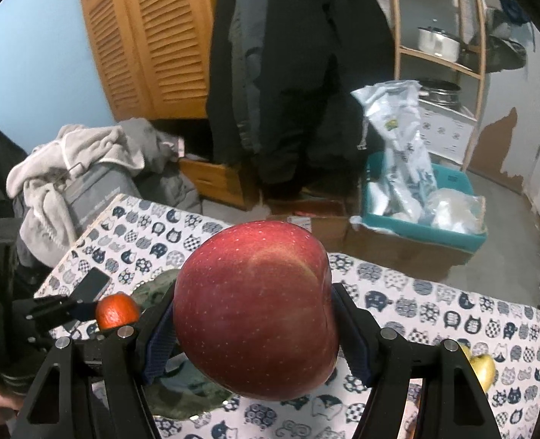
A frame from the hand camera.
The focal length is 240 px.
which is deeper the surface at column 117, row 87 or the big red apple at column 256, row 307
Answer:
surface at column 117, row 87
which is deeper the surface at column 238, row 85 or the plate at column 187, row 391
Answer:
surface at column 238, row 85
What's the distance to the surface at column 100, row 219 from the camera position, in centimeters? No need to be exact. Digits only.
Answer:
51
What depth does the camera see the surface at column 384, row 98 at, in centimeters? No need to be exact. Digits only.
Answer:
43
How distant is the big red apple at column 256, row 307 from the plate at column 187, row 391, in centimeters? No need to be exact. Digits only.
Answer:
31
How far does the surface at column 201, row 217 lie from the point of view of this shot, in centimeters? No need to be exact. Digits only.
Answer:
47
